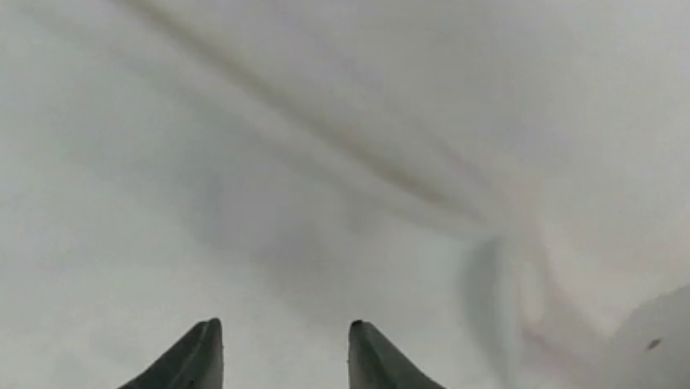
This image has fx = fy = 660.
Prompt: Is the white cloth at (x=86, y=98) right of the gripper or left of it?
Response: left

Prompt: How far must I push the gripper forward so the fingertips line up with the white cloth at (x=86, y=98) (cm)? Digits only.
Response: 3.3

